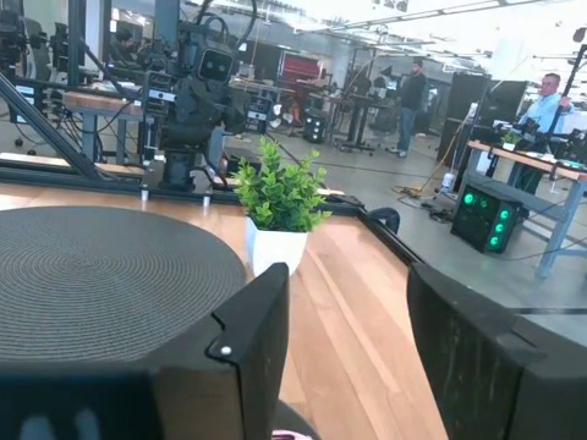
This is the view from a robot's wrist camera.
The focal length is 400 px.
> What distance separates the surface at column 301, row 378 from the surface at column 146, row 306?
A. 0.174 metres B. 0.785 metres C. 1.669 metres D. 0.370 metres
A
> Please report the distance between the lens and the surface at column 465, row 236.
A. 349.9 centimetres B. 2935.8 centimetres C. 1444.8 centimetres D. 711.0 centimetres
A
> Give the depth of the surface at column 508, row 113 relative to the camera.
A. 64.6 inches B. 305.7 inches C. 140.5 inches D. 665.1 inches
C
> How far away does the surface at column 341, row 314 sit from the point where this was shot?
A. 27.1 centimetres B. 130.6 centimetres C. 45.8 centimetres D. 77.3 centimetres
C
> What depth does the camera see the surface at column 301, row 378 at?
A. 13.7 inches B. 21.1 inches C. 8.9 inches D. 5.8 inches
A
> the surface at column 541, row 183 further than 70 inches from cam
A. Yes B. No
A
